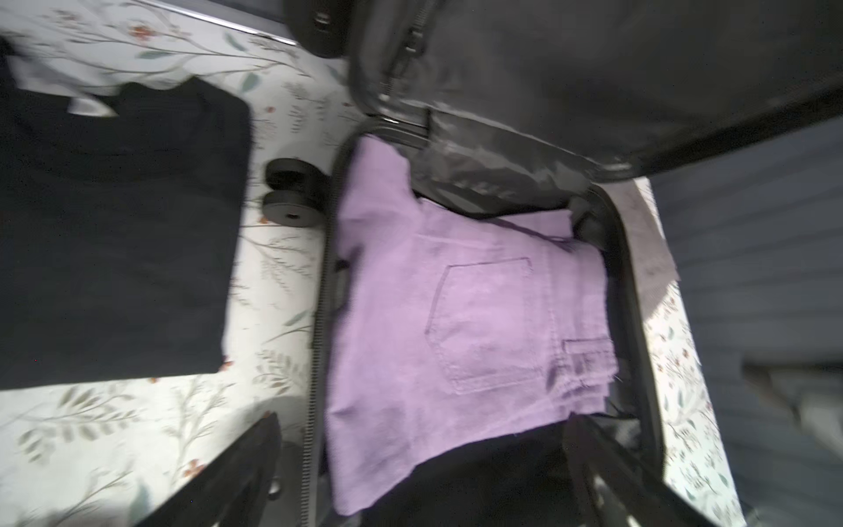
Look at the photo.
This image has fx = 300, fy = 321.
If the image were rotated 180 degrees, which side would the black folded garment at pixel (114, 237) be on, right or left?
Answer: right
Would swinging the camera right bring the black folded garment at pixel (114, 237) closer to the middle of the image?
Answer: no
